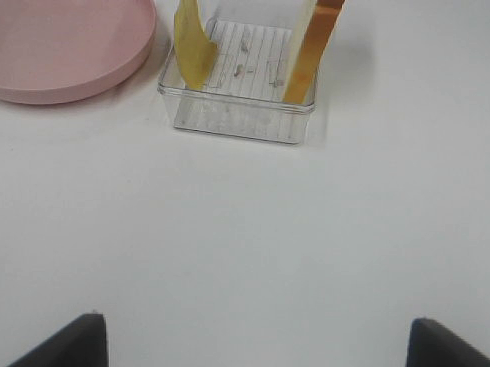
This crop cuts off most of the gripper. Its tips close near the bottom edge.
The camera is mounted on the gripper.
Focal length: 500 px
Operator: Measure the gap from the fingertips to the cheese at (315, 25). Give it in centimeters.
Robot: 33.8
